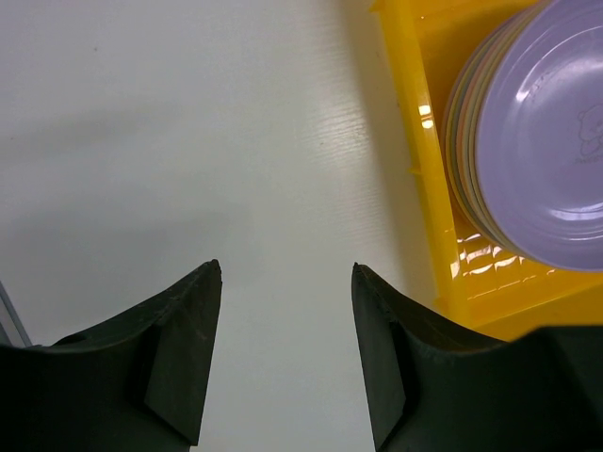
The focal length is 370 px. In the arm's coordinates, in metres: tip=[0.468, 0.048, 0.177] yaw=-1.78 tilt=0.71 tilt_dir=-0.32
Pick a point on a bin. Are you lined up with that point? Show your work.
Bin: at (415, 141)
Going straight down, the gripper lands at: (278, 216)
Gap right in the image: about 0.096 m
Gap up in the image: about 0.057 m
Image right, in the arm's axes = (cos(yaw), sin(yaw)) = (cos(-1.78), sin(-1.78)) = (-0.208, -0.978)
Image up, in the arm's axes = (-sin(yaw), cos(yaw)) = (0.978, -0.208)
Move = gap right * image right + gap up * image up = 0.096 * (-0.208, -0.978) + 0.057 * (0.978, -0.208) = (0.036, -0.106) m
New position = tip + move = (0.468, 0.048) + (0.036, -0.106) = (0.504, -0.058) m
Distance to move = sqrt(0.036^2 + (-0.106)^2) = 0.112 m
Lined up (within 0.02 m)? 0.112 >= 0.02, so no
